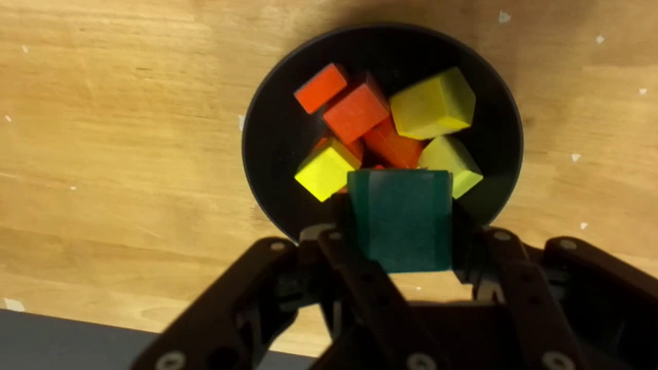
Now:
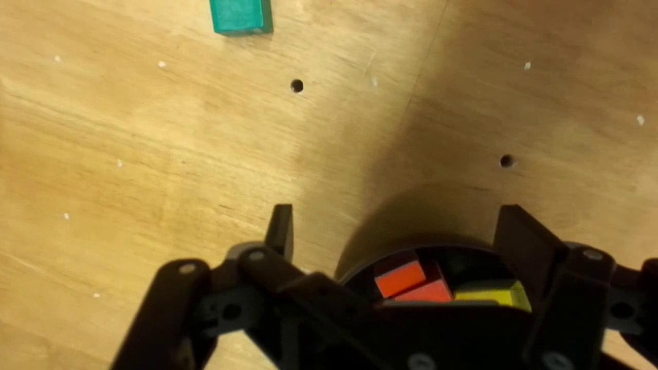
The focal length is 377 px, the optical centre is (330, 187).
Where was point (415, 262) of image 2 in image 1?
[330, 71]
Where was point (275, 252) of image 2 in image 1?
on the gripper
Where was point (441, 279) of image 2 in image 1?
[363, 84]
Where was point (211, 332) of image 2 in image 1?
on the gripper
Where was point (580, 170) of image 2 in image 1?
out of view
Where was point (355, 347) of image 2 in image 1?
on the gripper
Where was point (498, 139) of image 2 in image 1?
out of view
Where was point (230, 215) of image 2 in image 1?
[151, 77]
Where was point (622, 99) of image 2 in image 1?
out of view
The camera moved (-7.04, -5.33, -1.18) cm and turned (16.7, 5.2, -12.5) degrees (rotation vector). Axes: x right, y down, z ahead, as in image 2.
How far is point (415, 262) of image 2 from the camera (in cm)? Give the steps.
Match in image 1: (330, 71)
Lens distortion: small
With the camera's turn undone = (330, 71) rotated by (-16.7, -5.2, 12.5) degrees = (309, 182)
Parallax in x = 309 - 415 = -106 px
Pixels from centre = 309 - 330 = -21 px
Depth = (focal length × move right - pixels from centre × move ahead) / parallax = (377 × (-7.04) - (-21) × (-1.18)) / (-106) = (-2654.08 - 24.78) / (-106) = -2678.86 / (-106) = 25.3 cm
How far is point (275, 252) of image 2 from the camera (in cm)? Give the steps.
Match in image 1: it moves with the camera, so can't triangulate
Estimated depth ≈ 12.2 cm
